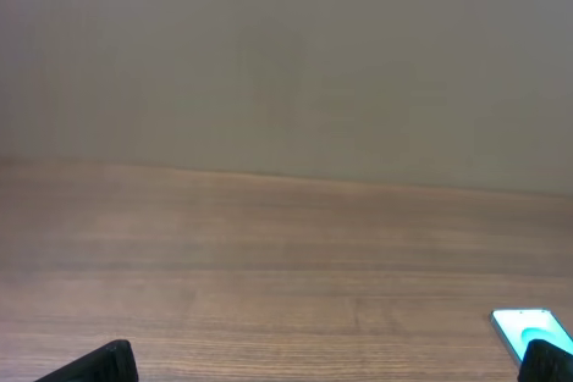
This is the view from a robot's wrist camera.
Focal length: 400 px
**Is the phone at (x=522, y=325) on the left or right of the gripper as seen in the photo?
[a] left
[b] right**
[b] right

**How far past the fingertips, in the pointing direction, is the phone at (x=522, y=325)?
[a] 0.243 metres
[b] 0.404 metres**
[a] 0.243 metres

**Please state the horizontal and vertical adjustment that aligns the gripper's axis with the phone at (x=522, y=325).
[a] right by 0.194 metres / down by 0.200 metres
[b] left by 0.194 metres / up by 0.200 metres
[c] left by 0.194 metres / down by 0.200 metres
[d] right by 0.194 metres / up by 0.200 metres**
[a] right by 0.194 metres / down by 0.200 metres

